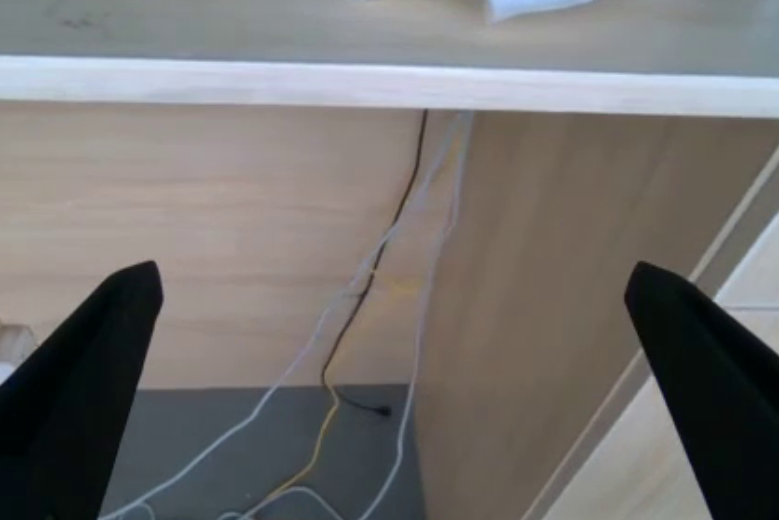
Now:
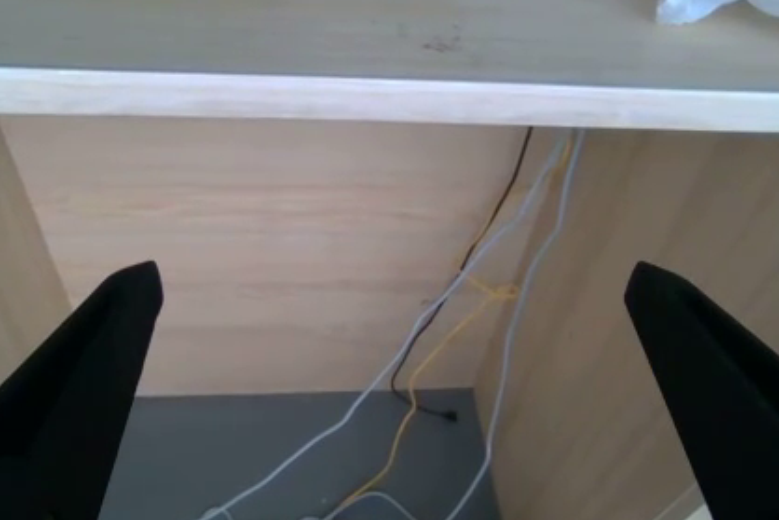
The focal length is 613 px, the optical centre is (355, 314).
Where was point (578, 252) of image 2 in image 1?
[472, 244]
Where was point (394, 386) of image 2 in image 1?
[323, 381]
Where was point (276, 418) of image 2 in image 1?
[205, 412]
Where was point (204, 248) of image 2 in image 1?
[112, 242]
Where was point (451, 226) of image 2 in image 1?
[359, 219]
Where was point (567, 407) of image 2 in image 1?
[467, 401]
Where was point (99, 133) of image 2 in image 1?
out of view
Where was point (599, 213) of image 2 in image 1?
[485, 203]
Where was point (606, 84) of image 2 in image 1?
[248, 58]
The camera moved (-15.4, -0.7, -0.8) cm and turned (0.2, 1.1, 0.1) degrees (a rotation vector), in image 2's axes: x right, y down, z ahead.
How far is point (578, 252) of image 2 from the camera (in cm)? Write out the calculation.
Same point in image 1: (472, 244)
Lens distortion: small
Corrected for the turn = (472, 244) rotated by (-0.2, -1.1, -0.1) degrees = (460, 246)
Parallax in x = 460 - 578 = -118 px
Pixels from centre = 460 - 355 = 105 px
Depth = (focal length × move right - pixels from centre × move ahead) / parallax = (613 × (-15.4) - 105 × (-0.8)) / (-118) = (-9440.2 - (-84)) / (-118) = -9356.2 / (-118) = 79.3 cm
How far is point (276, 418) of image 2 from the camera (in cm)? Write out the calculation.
Same point in image 1: (205, 412)
Lens distortion: small
Corrected for the turn = (205, 412) rotated by (-0.2, -1.1, -0.1) degrees = (193, 415)
Parallax in x = 193 - 276 = -83 px
Pixels from centre = 193 - 355 = -162 px
Depth = (focal length × move right - pixels from centre × move ahead) / parallax = (613 × (-15.4) - (-162) × (-0.8)) / (-83) = (-9440.2 - 129.6) / (-83) = -9569.8 / (-83) = 115.3 cm
